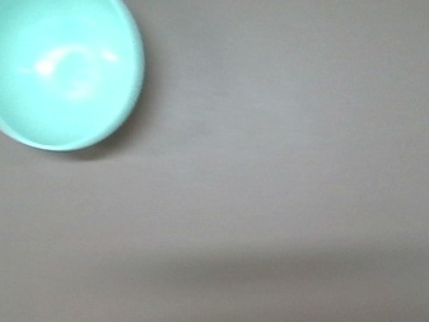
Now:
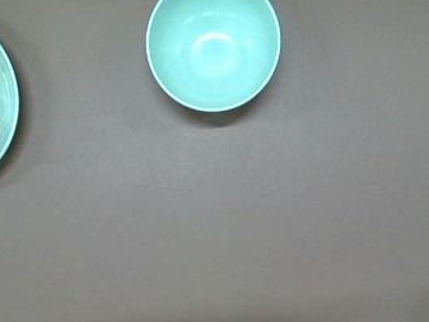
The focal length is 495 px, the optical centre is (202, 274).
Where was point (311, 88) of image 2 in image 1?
[198, 113]
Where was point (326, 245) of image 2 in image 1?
[217, 307]
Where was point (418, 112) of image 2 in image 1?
[335, 147]
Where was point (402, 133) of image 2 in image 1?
[315, 172]
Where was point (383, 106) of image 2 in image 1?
[291, 138]
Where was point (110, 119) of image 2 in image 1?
out of view
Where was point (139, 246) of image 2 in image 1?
out of view
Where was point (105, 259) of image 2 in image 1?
out of view
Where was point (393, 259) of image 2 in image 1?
out of view
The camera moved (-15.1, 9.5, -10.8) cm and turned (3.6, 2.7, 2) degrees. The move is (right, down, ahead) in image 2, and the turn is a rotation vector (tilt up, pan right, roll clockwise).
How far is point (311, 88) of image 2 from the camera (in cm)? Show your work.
In image 1: (198, 113)
Lens distortion: small
Corrected for the turn = (198, 113) rotated by (-3.6, -2.7, -2) degrees = (170, 147)
Shift in x = 170 − 311 = -141 px
Pixels from centre = 170 − 202 = -32 px
Depth = (focal length × move right − pixels from centre × move ahead) / shift = (495 × (-15.1) − (-32) × (-10.8)) / (-141) = (-7474.5 − 345.6) / (-141) = -7820.1 / (-141) = 55.5 cm
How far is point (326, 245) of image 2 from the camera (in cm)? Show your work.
In image 1: (217, 307)
Lens distortion: small
Corrected for the turn = (217, 307) rotated by (-3.6, -2.7, -2) degrees = (195, 338)
Shift in x = 195 − 326 = -131 px
Pixels from centre = 195 − 202 = -7 px
Depth = (focal length × move right − pixels from centre × move ahead) / shift = (495 × (-15.1) − (-7) × (-10.8)) / (-131) = (-7474.5 − 75.6) / (-131) = -7550.1 / (-131) = 57.6 cm
